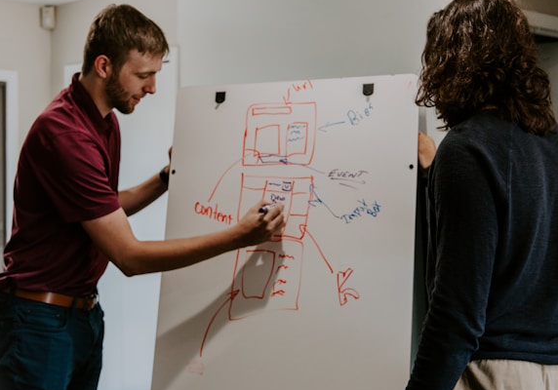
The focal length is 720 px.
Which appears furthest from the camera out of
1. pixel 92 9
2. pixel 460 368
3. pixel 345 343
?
pixel 92 9

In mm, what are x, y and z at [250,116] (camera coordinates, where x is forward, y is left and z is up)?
(1977, 79, 217)

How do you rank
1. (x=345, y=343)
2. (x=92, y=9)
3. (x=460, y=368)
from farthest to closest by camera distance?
(x=92, y=9) → (x=345, y=343) → (x=460, y=368)

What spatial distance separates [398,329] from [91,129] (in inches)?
36.7

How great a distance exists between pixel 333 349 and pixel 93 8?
257cm

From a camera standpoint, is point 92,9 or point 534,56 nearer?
point 534,56

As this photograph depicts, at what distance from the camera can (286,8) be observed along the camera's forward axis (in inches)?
89.8

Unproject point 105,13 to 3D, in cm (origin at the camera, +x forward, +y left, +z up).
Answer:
(190, 46, 48)

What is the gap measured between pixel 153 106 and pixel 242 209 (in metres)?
1.46

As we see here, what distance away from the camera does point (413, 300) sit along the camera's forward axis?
1.87 meters

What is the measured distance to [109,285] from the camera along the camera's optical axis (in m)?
3.46

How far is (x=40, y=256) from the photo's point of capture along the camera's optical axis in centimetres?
181

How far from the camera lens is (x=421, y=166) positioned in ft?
5.86

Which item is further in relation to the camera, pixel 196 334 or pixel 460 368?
pixel 196 334

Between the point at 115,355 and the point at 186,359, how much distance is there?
1585 millimetres

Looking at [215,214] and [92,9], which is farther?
[92,9]

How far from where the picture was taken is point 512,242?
1.21m

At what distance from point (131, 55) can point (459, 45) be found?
0.94 meters

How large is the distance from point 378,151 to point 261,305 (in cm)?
50

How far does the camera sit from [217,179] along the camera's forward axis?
199 cm

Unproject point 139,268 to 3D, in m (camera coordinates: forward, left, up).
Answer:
(1.76, 0.34, -0.18)

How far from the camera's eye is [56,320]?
1.81 metres

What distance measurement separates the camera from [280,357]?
1.83 meters
